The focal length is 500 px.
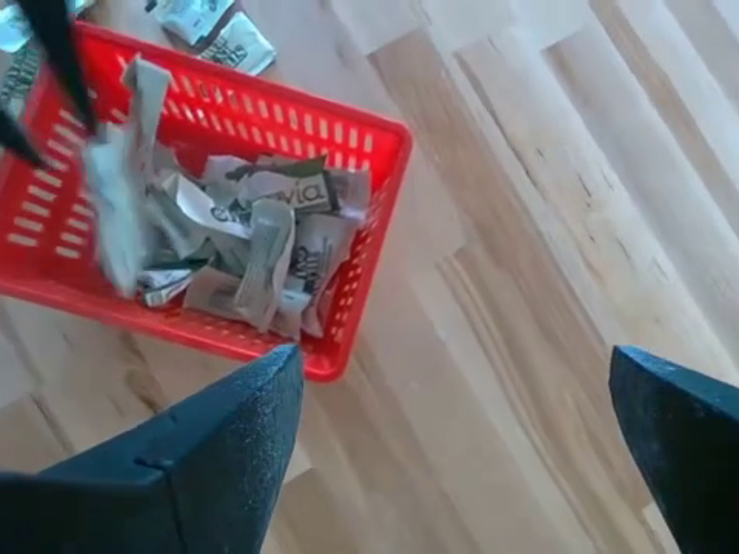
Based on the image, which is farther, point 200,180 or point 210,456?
point 200,180

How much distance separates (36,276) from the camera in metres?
0.228

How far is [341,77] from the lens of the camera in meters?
0.274

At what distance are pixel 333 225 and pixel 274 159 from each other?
4.7 cm

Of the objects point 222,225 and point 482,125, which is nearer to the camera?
point 222,225

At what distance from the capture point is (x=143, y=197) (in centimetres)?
24.1

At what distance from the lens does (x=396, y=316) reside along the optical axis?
0.260 meters

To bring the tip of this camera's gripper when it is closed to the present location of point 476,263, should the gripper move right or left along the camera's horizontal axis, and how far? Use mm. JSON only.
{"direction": "right", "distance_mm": 37}

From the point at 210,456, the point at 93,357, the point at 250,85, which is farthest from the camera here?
the point at 93,357

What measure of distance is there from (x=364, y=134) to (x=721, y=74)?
0.741ft

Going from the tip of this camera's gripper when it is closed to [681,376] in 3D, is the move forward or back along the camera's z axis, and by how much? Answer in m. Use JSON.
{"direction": "back", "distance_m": 0.025}

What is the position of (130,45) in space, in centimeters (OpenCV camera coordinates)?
(-9.6, -9.4, 21.1)

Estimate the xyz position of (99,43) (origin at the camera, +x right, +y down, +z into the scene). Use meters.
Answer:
(-0.109, -0.095, 0.213)

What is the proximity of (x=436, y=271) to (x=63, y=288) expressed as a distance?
17.0cm

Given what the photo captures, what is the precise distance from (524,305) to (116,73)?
22.1cm

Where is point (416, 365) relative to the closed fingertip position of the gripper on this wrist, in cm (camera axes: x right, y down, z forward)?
(0.4, 2.7, 14.9)

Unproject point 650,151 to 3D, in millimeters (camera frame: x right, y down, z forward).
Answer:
(161, -72, 272)

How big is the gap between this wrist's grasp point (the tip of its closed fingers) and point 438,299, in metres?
0.154

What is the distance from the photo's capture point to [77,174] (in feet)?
0.786

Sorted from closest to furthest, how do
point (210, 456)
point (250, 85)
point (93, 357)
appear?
point (210, 456), point (250, 85), point (93, 357)

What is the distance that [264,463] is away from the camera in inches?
3.44

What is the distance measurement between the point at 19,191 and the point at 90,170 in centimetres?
3.2

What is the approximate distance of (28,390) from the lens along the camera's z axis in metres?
0.254

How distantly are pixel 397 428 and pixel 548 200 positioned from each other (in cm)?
14.6

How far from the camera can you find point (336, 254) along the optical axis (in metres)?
0.245

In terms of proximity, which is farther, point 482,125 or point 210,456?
point 482,125

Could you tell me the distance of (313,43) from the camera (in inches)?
10.88
